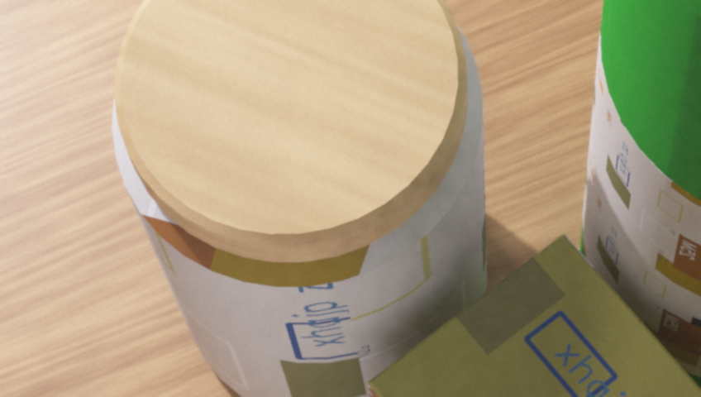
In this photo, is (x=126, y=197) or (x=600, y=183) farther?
(x=126, y=197)

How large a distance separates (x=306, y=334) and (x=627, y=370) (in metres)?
0.079

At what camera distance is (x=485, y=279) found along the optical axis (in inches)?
23.59

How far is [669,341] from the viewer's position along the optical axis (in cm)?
54.6

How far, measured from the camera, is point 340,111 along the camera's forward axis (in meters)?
0.483

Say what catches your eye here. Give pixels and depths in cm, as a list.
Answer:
- jar (305,180): 47.7 cm

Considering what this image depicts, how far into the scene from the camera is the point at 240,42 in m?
0.491

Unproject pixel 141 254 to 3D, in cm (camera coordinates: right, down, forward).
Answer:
(-6.1, 1.6, 62.5)

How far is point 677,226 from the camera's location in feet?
1.560

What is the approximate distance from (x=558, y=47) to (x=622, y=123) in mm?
181

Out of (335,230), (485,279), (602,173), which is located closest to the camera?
(335,230)

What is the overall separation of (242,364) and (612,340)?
103 millimetres

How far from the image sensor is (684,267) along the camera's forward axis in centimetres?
49.4

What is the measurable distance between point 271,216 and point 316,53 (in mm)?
41

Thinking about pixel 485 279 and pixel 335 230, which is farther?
pixel 485 279

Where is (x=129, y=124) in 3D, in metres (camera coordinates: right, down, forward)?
(-0.050, -0.017, 0.485)

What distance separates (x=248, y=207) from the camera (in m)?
0.476

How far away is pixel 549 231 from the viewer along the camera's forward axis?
24.39 inches
